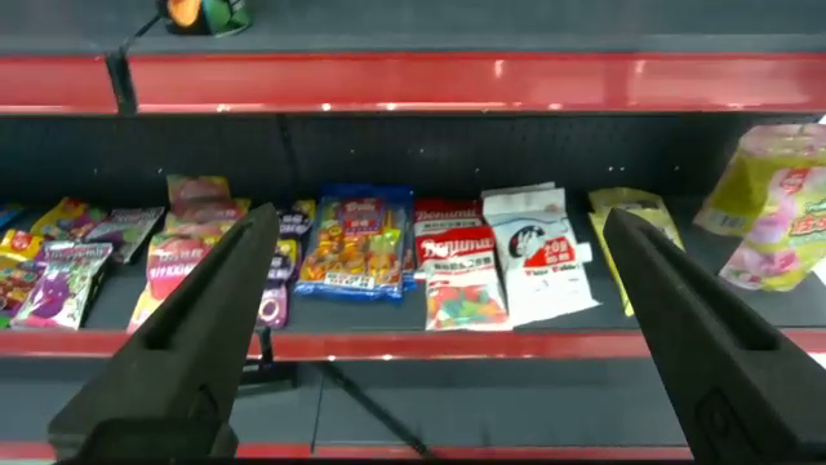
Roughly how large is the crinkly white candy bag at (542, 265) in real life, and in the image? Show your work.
True size ~ 20.6 cm
Opposite edges: (524, 193), (555, 316)
Size in pixels = sqrt((555 - 524)**2 + (316 - 193)**2) = 127 px
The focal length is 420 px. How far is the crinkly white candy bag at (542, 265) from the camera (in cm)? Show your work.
Depth = focal length * true size / size in pixels = 420 * 20.6 / 127 = 68.1 cm
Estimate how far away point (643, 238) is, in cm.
11.1
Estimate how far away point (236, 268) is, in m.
0.097
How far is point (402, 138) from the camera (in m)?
0.696
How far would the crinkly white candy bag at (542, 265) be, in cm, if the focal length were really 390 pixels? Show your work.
Depth = focal length * true size / size in pixels = 390 * 20.6 / 127 = 63.3 cm
